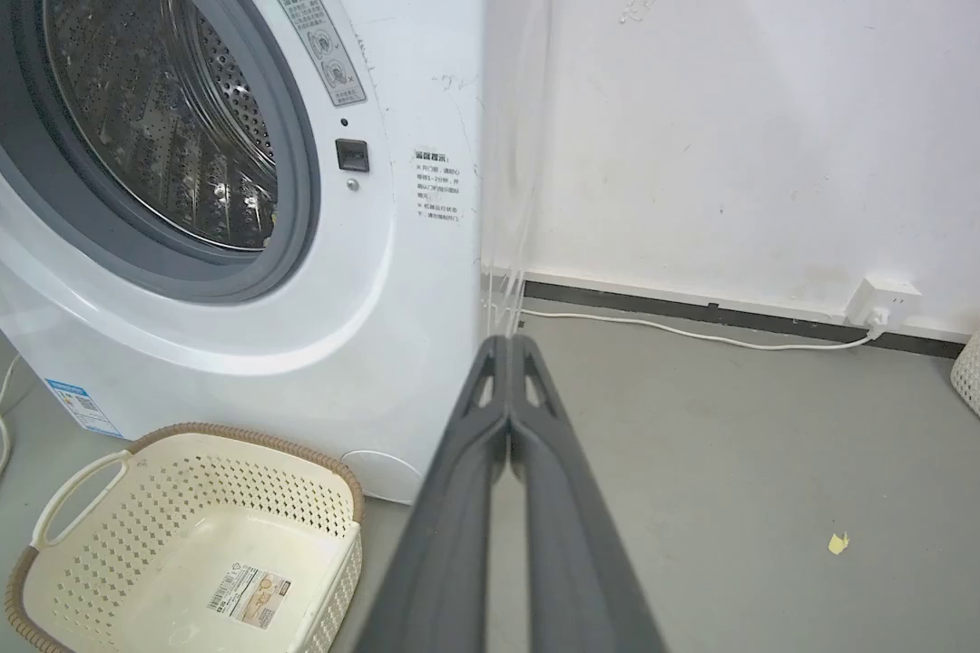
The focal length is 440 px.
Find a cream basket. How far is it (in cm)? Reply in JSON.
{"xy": [192, 509], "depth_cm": 57.0}
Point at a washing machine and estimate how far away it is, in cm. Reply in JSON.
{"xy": [391, 299], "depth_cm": 36.8}
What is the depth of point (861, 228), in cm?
78.0
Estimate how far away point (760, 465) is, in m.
0.690
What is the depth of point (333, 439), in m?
0.518
